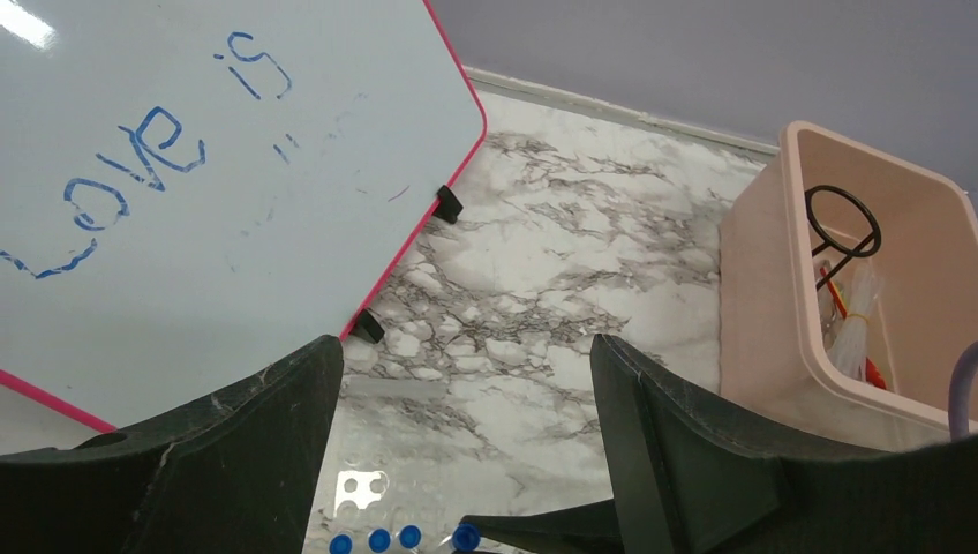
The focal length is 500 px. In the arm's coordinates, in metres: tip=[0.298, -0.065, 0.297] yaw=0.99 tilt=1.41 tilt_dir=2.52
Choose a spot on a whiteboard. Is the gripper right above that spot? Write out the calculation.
Whiteboard: pixel (239, 135)
Going straight down, the gripper lands at: (389, 487)
Gap right in the picture ≈ -0.131 m
Gap up in the picture ≈ 0.194 m
Picture right, in the arm's axes = (cos(yaw), sin(yaw)) = (cos(0.99), sin(0.99)) = (0.549, 0.836)
Picture up, in the arm's axes = (-sin(yaw), cos(yaw)) = (-0.836, 0.549)
Move = gap right × picture right + gap up × picture up = -0.131 × (0.549, 0.836) + 0.194 × (-0.836, 0.549) = (-0.234, -0.003) m
Goal = tip + move = (0.298, -0.065) + (-0.234, -0.003) = (0.064, -0.068) m
Length of the move = √((-0.234)² + (-0.003)²) = 0.234 m
Lined up (within 0.02 m)? 0.234 ≥ 0.02, so no
